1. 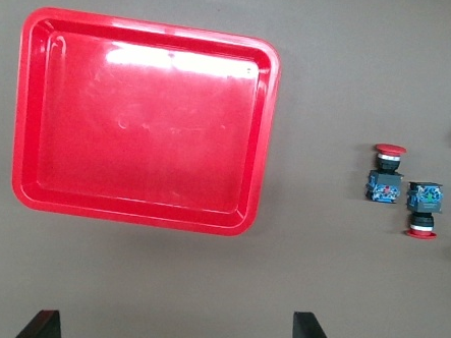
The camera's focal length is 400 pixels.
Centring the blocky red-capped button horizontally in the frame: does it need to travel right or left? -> Left.
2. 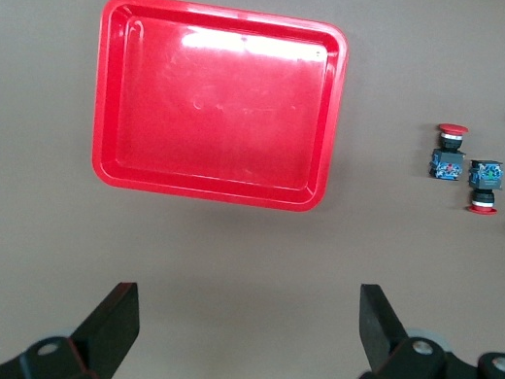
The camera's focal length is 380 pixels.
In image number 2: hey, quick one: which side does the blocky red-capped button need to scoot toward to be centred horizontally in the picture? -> Left.
